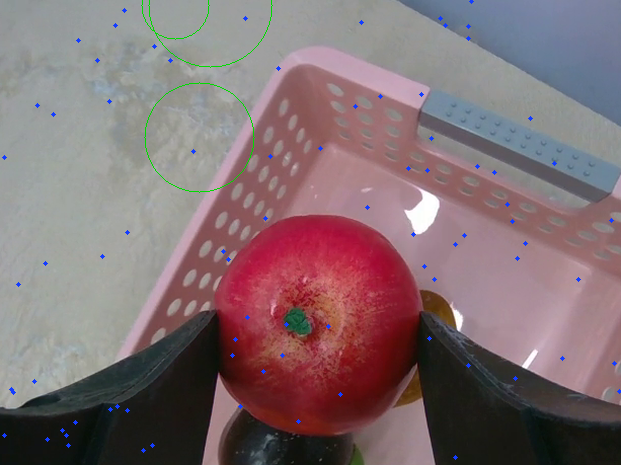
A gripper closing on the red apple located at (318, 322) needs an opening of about six centimetres.
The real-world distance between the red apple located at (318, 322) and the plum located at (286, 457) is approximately ten centimetres.
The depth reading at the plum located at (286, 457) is eighteen centimetres.
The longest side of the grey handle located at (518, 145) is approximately eight centimetres.
